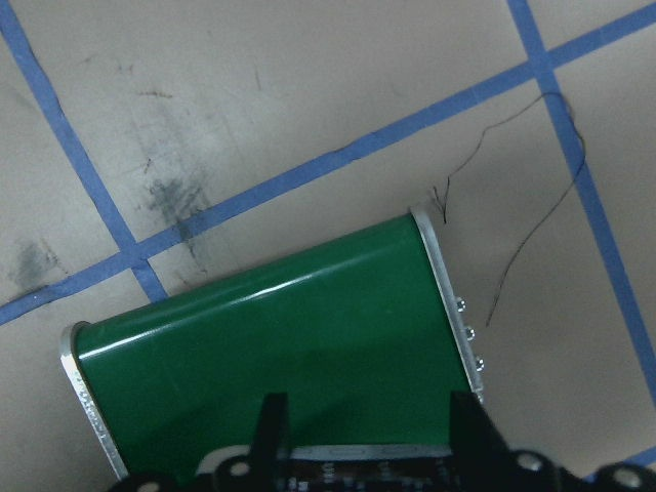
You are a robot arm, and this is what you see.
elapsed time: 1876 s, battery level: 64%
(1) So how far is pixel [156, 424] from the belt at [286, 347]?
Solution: 0.065 m.
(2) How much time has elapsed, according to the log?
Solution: 1876 s
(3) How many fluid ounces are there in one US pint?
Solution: 16 fluid ounces
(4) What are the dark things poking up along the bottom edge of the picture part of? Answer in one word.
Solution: Gripper
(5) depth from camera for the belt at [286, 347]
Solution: 0.199 m.
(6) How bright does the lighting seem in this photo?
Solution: Fairly dim
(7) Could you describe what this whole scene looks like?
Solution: A smooth green surface with metal side rails, which looks like a small conveyor belt, sits on a pale surface marked with crossing blue lines. There are dark smudges on the left and a thin, dark, curvy line or strand on the right. Parts of a dark gripper show along the bottom edge.
